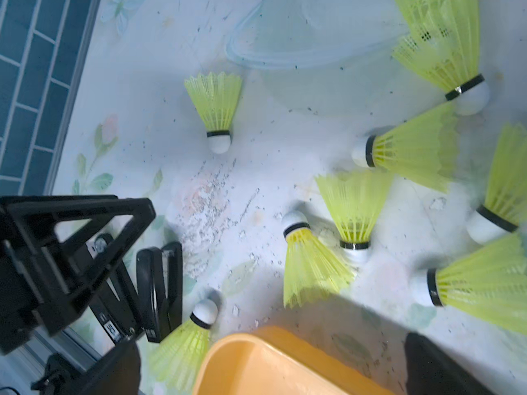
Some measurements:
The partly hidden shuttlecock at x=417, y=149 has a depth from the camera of 206 millimeters.
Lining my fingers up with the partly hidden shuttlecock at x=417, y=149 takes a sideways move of 114 millimeters to the right.
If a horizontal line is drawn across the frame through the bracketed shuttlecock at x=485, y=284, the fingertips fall below it.
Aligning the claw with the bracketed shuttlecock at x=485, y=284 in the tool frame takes 151 millimeters to the right and 50 millimeters down.
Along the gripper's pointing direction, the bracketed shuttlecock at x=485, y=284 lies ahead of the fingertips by 81 millimeters.
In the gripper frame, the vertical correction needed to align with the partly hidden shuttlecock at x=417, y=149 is 21 millimeters up.
